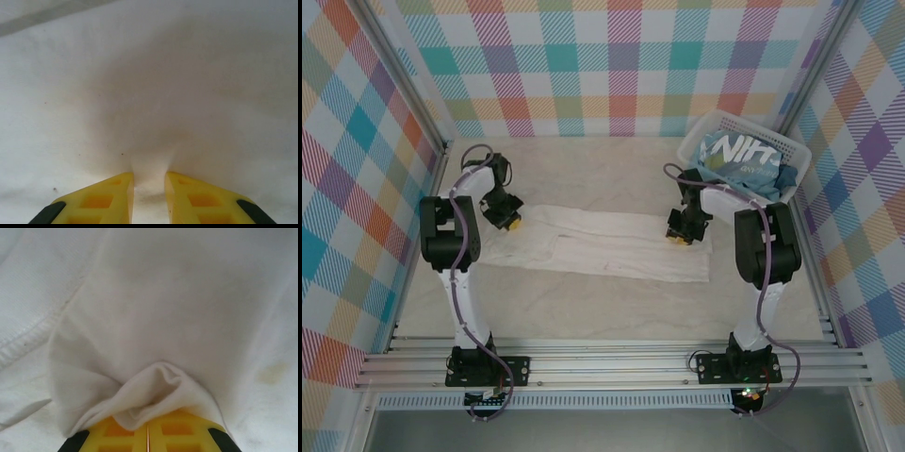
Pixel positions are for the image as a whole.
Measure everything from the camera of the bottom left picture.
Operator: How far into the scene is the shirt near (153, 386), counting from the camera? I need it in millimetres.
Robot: 80 mm
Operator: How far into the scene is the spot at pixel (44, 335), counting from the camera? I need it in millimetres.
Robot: 76 mm
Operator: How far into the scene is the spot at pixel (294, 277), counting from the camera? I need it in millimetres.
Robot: 69 mm
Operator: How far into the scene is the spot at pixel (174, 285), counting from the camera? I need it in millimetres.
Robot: 68 mm
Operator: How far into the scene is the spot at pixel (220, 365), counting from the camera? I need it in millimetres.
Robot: 83 mm
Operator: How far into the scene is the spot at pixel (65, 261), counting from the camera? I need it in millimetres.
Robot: 63 mm
